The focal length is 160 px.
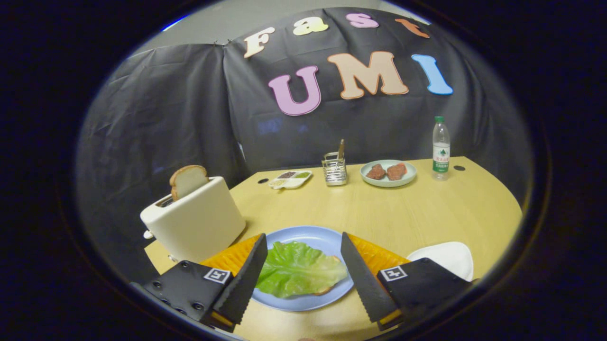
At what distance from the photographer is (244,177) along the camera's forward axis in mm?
1049

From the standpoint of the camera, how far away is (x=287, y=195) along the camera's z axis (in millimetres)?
528

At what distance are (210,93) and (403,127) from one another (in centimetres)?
118.3

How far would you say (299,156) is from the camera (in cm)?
90.9

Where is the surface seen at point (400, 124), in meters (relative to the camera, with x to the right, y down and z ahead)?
(0.482, -0.309, 0.652)

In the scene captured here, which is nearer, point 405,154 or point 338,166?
point 338,166

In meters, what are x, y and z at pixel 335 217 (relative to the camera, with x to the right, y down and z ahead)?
(0.068, 0.113, 0.358)

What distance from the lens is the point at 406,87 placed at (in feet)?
1.79

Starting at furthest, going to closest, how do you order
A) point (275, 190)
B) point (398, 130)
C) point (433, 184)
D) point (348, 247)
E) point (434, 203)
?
point (398, 130) → point (275, 190) → point (433, 184) → point (434, 203) → point (348, 247)

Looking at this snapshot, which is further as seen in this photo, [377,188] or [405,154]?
[405,154]

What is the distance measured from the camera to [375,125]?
70.7 cm

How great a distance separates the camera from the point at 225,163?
0.90 metres

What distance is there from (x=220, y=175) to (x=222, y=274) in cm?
93.5

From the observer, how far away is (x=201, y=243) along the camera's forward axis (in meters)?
0.22

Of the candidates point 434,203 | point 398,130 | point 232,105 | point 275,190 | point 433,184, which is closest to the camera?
point 434,203

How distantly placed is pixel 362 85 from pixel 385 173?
536mm

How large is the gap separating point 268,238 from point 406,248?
268 millimetres

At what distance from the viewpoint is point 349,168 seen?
692mm

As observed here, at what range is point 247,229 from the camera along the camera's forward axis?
1.188 feet

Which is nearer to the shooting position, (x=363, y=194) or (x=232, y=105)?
(x=363, y=194)

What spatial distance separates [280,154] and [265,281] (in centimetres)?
84.3

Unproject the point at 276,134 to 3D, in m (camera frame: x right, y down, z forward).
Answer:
(-0.184, -0.291, 0.897)

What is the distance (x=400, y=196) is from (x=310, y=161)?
603mm
